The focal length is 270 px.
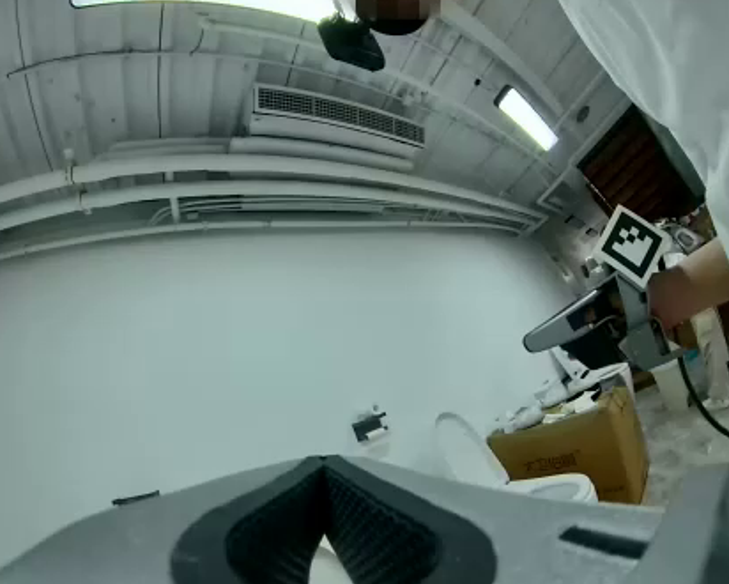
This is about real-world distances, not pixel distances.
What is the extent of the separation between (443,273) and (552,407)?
55.40 inches

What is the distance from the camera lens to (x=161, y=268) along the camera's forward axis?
50.98 inches

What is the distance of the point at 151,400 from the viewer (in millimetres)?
907

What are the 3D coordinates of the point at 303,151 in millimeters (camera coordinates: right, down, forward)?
(-354, -890, 1572)

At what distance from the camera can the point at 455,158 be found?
2.607 metres

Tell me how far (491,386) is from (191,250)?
2338 millimetres

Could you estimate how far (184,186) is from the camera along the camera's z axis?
1.266 metres

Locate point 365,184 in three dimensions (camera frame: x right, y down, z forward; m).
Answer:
(0.021, -0.827, 2.040)

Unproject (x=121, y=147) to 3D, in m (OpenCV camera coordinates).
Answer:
(-1.334, -0.896, 1.078)

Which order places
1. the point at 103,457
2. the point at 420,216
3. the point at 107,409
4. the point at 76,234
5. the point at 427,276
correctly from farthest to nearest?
the point at 420,216 → the point at 427,276 → the point at 76,234 → the point at 107,409 → the point at 103,457

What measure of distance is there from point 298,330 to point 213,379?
1.801 feet

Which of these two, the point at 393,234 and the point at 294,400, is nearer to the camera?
the point at 294,400

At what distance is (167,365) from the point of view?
1032mm

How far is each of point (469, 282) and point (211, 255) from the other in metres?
2.269

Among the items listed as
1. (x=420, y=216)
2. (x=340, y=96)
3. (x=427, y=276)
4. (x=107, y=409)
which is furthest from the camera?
(x=420, y=216)

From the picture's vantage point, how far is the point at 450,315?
7.137 ft

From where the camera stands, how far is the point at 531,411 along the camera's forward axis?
1.524 m

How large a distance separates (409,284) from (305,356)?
3.615ft

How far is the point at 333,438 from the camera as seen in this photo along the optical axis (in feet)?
3.999

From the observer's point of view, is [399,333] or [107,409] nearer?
[107,409]

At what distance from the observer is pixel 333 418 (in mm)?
1277

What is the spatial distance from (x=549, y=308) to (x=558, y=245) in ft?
5.336

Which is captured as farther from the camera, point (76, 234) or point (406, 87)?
point (406, 87)
